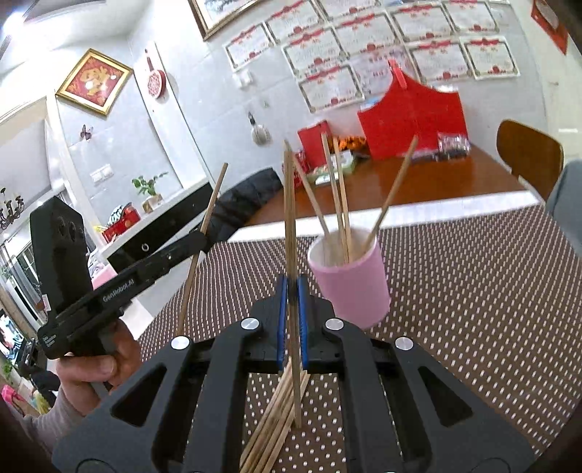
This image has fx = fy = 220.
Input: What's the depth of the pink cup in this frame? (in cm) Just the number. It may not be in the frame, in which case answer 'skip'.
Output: 21.3
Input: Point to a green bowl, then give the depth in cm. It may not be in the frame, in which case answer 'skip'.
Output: skip
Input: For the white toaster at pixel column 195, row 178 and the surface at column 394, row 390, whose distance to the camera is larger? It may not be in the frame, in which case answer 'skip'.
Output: skip
